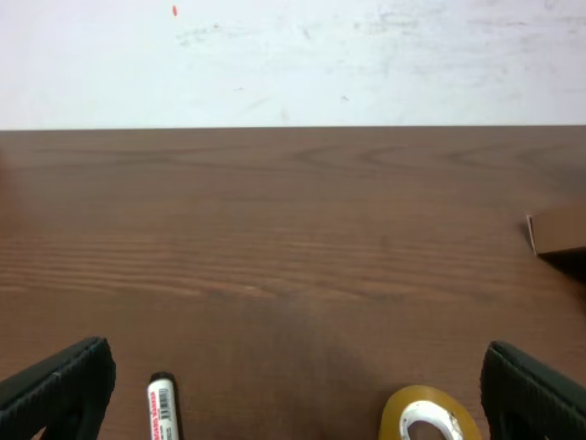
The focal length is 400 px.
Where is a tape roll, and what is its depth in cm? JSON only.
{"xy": [419, 403], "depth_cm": 23.2}
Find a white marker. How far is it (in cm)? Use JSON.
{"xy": [161, 390], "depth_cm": 25.1}
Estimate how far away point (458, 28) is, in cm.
50.9
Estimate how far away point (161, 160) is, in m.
0.544
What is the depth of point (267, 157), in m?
0.538
